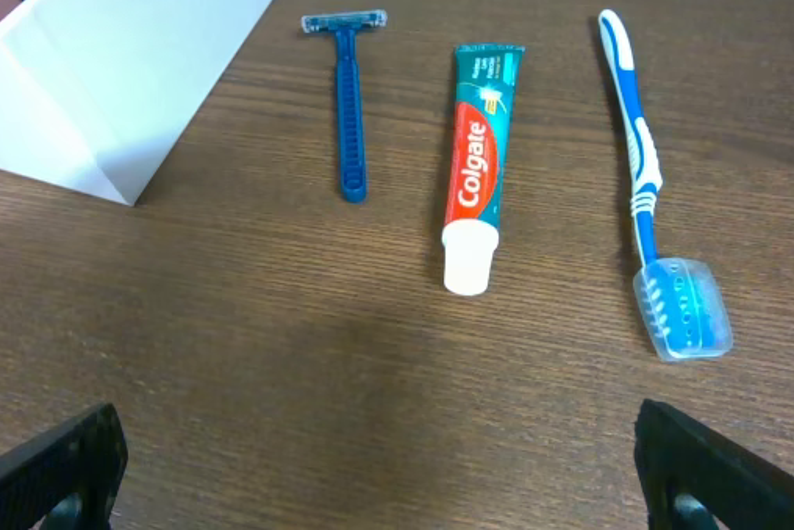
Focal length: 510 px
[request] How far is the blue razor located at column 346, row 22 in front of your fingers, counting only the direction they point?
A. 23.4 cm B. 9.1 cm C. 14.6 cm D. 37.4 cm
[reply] A.
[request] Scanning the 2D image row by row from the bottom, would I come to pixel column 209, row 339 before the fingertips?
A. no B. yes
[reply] A.
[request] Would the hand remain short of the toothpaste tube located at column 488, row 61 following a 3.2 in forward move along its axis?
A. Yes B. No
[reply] A.
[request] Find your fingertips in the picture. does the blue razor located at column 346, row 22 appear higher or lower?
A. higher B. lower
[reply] A.
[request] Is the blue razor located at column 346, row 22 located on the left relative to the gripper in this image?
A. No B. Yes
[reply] B.
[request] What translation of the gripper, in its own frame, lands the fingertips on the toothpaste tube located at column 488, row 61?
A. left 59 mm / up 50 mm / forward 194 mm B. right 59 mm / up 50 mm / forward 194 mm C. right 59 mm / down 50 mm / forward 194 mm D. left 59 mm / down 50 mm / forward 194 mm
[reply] B.
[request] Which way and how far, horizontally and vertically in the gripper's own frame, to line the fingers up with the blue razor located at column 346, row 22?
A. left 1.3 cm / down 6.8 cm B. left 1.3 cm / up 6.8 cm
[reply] B.
